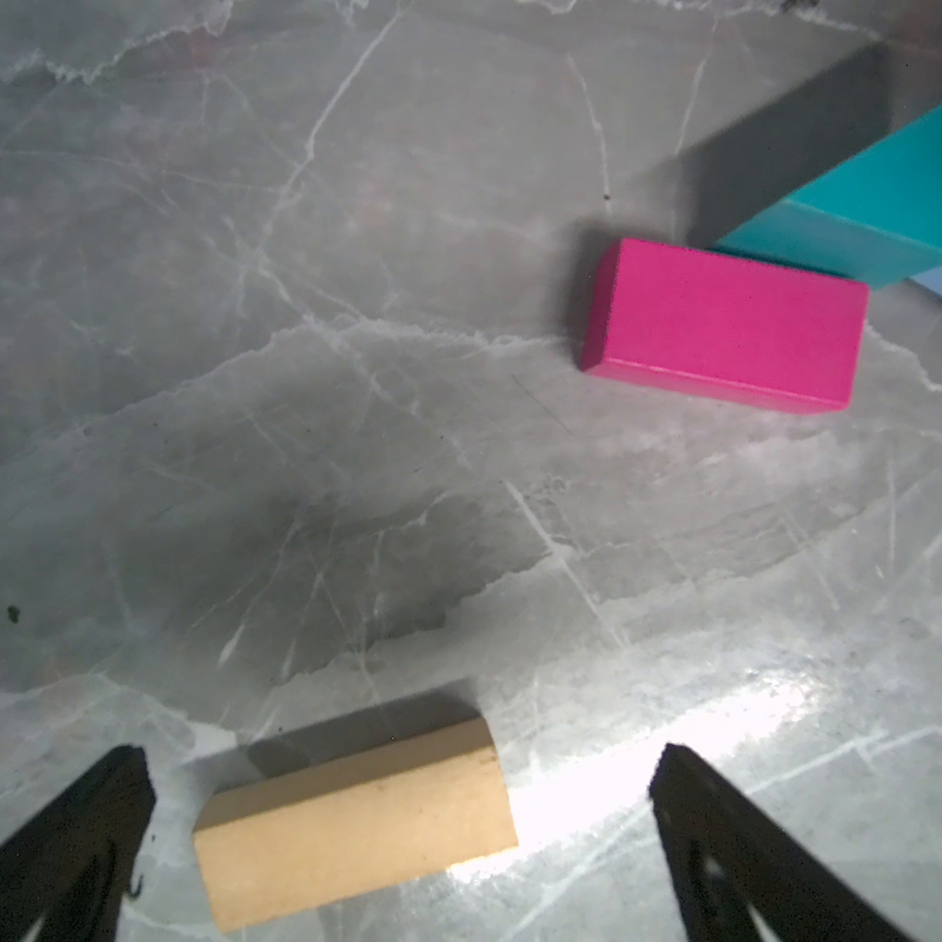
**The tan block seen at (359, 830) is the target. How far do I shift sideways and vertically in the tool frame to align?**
1.4 centimeters to the left, then 4.1 centimeters down

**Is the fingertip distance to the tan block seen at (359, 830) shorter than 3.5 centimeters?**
no

